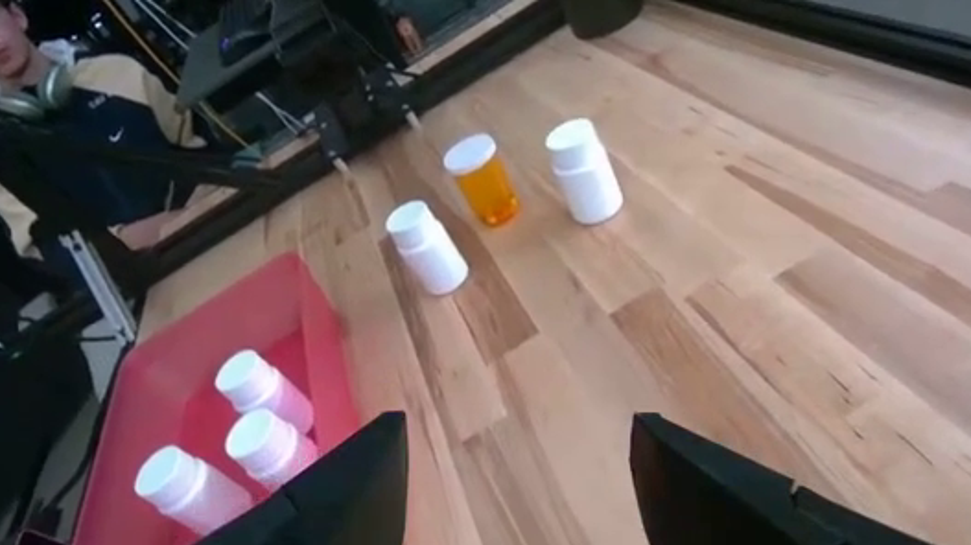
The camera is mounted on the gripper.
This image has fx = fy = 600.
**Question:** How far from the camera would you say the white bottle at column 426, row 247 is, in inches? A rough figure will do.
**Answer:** 18 inches.

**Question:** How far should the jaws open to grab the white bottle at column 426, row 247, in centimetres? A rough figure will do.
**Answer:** 4 centimetres.

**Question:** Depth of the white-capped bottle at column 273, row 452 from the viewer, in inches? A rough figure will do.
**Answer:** 14 inches.

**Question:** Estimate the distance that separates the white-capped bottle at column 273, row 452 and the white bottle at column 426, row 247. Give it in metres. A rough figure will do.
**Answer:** 0.19 metres.

